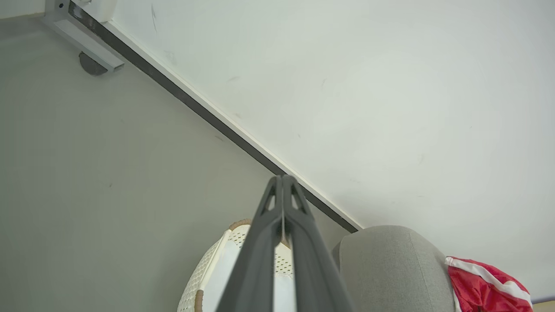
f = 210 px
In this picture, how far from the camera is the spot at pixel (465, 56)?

About 0.510 meters.

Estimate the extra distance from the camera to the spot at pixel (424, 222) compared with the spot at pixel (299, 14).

About 0.371 meters.

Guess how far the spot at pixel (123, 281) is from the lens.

About 0.380 meters.

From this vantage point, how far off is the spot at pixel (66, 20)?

About 0.483 meters.

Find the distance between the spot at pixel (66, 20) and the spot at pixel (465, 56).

About 1.001 meters.

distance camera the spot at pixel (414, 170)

About 0.738 meters.

